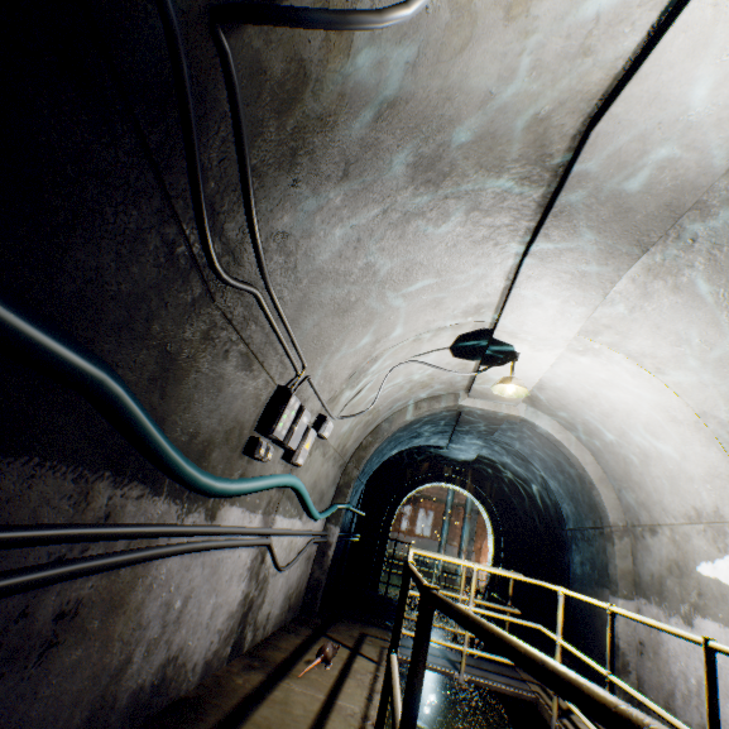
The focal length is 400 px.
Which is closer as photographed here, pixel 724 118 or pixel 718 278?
pixel 724 118

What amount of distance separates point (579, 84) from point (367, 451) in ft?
18.1

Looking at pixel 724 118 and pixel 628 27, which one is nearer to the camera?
pixel 628 27

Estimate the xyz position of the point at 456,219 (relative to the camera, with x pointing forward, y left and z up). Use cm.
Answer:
(304, -70, 110)

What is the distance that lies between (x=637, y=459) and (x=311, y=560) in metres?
4.76

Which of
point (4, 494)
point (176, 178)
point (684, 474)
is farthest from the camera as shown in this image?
point (684, 474)

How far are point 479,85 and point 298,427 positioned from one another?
9.10ft

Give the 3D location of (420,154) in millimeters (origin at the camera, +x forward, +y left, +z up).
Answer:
(2392, -332, 1239)

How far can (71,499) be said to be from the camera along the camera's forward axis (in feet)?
4.95

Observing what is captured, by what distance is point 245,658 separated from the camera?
3819mm

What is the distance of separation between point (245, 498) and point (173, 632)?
96cm

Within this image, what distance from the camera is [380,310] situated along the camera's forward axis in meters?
3.81

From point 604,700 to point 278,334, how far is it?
2.33 m

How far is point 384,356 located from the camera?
4.75 meters

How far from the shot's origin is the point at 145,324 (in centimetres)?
159

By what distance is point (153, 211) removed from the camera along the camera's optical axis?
135cm

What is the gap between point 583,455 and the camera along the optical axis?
6.28 meters

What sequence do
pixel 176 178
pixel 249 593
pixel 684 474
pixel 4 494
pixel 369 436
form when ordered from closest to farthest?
1. pixel 4 494
2. pixel 176 178
3. pixel 249 593
4. pixel 684 474
5. pixel 369 436

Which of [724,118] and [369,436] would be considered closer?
[724,118]

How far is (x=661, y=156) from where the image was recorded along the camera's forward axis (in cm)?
232

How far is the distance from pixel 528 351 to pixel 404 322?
1698 millimetres

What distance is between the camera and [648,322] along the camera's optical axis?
3710mm

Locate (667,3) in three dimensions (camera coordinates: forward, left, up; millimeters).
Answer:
(1803, -1378, 1640)
